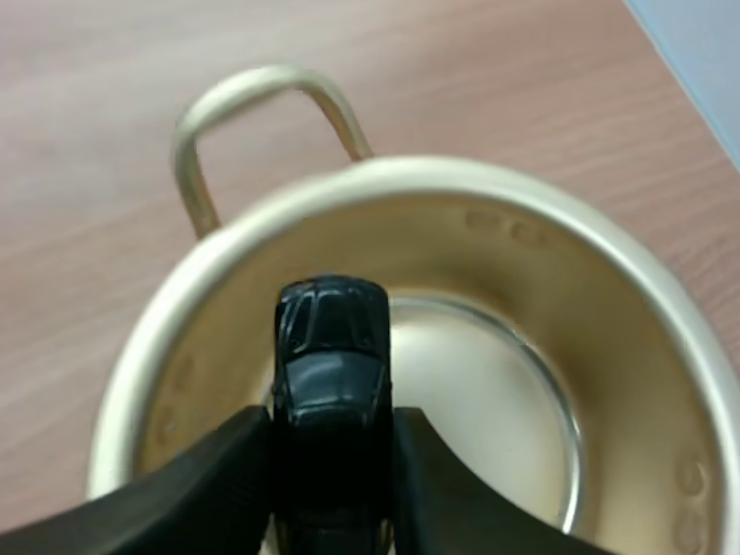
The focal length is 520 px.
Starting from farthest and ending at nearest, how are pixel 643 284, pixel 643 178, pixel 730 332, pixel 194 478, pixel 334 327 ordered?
pixel 643 178 → pixel 730 332 → pixel 643 284 → pixel 334 327 → pixel 194 478

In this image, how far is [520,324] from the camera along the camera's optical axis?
0.190 meters

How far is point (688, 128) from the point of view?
0.240 m

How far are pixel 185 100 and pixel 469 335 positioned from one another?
16.8cm

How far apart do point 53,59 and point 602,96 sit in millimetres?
263

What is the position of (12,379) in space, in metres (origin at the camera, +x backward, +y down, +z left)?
(-0.198, 0.039, 0.135)

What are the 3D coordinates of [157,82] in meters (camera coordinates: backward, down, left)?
(-0.246, -0.091, 0.099)

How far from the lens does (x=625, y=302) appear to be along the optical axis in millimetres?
149

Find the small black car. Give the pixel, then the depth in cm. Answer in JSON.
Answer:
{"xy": [334, 360], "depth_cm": 10.9}

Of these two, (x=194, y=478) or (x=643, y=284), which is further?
(x=643, y=284)

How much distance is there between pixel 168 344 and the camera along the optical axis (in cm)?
13.9

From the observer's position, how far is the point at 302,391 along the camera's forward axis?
0.106 metres

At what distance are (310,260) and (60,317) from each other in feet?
0.371

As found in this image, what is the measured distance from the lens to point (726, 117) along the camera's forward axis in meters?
0.236

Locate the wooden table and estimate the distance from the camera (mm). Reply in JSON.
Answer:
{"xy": [81, 31], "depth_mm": 255}

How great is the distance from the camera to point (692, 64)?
243 mm

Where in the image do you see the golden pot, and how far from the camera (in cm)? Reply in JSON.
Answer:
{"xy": [536, 197], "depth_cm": 15.1}

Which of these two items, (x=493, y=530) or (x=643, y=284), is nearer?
(x=493, y=530)

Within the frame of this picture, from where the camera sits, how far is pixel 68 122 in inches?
9.34

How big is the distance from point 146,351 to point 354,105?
154 mm

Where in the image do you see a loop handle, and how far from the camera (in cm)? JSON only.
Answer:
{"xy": [257, 97], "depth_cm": 24.2}
